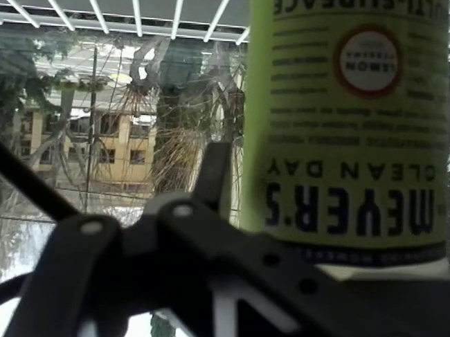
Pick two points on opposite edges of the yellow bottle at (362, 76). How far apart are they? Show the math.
True span ≈ 6.2 cm
Endpoints: (247, 75), (447, 78)
Span in the image = √((447 - 247)² + (78 - 75)²) = 200 px
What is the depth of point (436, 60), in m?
0.152
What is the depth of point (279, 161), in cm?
14.8
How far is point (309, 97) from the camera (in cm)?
14.5
